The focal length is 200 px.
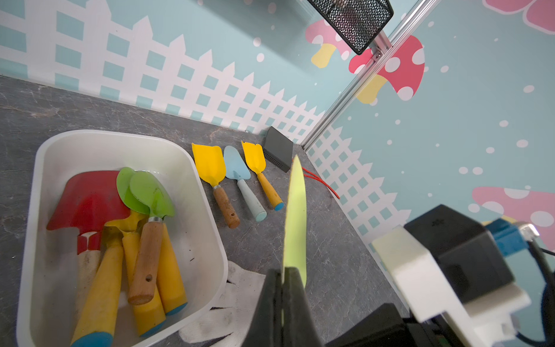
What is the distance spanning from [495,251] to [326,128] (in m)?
0.785

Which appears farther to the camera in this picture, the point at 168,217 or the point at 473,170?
the point at 473,170

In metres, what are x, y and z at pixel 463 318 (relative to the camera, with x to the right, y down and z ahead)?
(0.081, 0.059, 0.087)

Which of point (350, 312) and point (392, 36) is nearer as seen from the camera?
point (350, 312)

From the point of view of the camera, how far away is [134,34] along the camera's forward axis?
361mm

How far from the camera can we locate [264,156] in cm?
59.0

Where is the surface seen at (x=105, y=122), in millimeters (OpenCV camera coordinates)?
(-300, -83, 350)

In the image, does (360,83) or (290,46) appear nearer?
(290,46)

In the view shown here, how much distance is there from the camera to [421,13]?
1.951ft

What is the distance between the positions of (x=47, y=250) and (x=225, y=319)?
0.208 metres

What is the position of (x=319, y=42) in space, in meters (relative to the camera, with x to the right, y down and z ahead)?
(0.119, -0.346, 0.551)

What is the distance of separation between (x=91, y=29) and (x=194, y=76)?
17.7 centimetres

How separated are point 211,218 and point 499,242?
27.4 cm

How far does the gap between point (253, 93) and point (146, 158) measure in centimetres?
35.2

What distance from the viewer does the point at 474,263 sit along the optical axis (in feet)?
0.279

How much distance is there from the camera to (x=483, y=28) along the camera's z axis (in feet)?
1.671

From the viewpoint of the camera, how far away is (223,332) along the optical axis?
0.257 metres

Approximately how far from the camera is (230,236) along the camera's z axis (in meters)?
0.358

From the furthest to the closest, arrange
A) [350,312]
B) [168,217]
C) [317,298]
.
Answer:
[350,312] → [317,298] → [168,217]

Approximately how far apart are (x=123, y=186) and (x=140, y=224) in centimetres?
5.4

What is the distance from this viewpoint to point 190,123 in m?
0.486

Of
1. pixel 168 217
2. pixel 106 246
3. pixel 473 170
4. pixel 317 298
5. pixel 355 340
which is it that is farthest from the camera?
pixel 473 170

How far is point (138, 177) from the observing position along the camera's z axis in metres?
0.286
